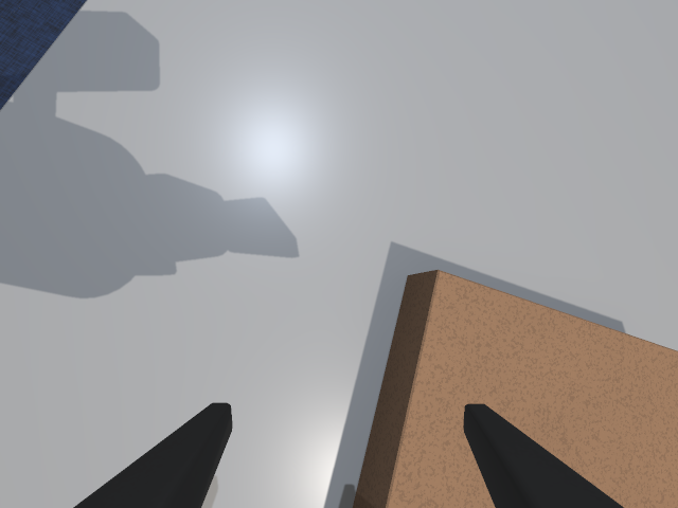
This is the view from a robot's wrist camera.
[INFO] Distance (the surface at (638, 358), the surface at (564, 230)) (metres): 0.087
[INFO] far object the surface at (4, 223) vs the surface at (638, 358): surface at (638, 358)
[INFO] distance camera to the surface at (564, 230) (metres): 0.242
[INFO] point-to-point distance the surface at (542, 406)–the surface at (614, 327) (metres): 0.109
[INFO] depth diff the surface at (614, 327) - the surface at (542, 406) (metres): 0.063
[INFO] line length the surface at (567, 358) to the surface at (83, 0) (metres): 1.388
